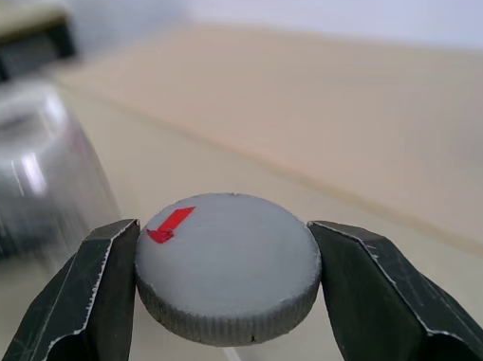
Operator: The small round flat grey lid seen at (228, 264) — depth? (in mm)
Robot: 89 mm or so.
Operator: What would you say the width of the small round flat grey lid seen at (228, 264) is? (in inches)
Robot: I'd say 1.7 in.
